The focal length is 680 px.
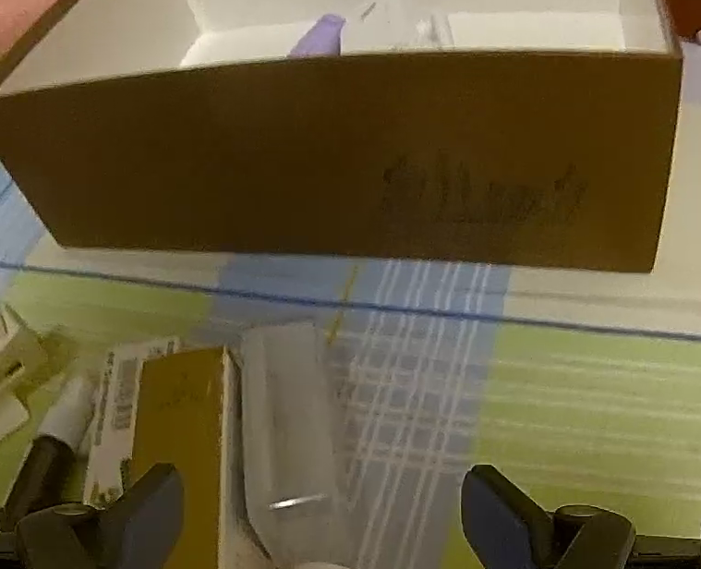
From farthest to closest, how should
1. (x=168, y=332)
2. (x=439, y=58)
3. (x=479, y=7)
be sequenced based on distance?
(x=479, y=7)
(x=168, y=332)
(x=439, y=58)

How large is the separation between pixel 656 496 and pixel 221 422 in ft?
0.546

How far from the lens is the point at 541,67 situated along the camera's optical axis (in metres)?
0.234

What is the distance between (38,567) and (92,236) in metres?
0.340

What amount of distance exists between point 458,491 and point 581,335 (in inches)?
3.54

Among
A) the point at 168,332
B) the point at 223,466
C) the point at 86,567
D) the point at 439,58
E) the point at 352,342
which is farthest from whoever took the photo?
the point at 168,332

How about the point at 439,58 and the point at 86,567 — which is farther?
the point at 439,58

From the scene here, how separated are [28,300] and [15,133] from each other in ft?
0.356

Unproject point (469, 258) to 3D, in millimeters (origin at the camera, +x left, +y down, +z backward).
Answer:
(-57, -13, -328)

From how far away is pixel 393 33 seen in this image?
0.383 meters

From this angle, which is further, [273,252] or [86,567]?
[273,252]

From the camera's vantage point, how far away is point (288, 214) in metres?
0.334

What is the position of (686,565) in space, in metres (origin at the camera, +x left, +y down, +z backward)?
(-0.046, 0.038, -0.081)

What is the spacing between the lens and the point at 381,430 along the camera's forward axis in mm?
285

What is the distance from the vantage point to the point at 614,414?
26.7cm

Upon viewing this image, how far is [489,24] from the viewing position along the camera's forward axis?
0.465 meters

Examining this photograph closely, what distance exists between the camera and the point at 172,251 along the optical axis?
382mm

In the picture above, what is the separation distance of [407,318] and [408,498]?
3.53 inches

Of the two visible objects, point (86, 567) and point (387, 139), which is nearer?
point (86, 567)

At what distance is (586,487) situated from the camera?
24.9cm

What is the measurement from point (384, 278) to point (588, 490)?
0.470 feet

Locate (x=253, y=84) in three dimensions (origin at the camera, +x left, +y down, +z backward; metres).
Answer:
(0.039, -0.081, -0.271)

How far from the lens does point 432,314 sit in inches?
12.56
